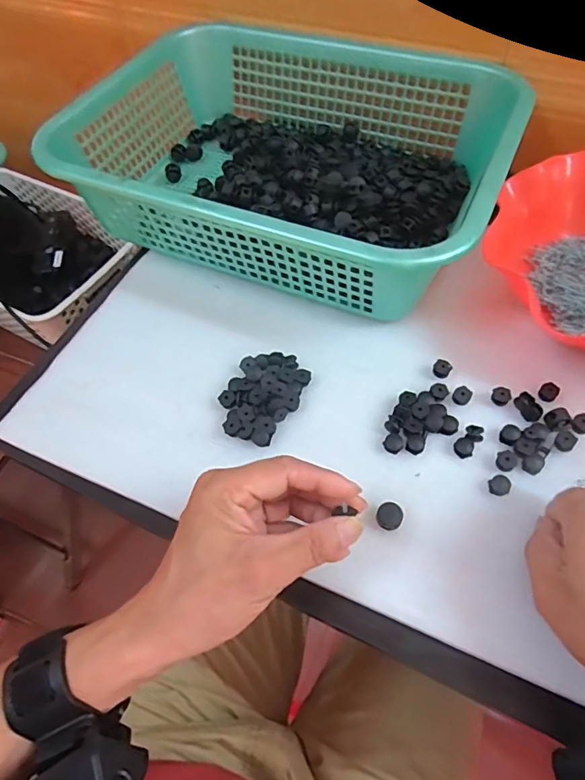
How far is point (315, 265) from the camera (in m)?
0.43
